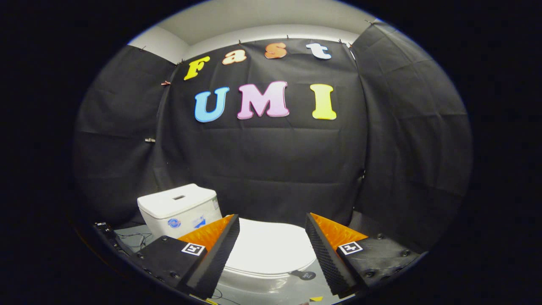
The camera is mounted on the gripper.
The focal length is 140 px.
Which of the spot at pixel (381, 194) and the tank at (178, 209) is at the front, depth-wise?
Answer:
The tank at (178, 209)
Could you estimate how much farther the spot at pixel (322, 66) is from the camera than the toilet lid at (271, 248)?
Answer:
41cm
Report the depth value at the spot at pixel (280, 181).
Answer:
86cm
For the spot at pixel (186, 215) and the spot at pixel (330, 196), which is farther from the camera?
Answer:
The spot at pixel (330, 196)
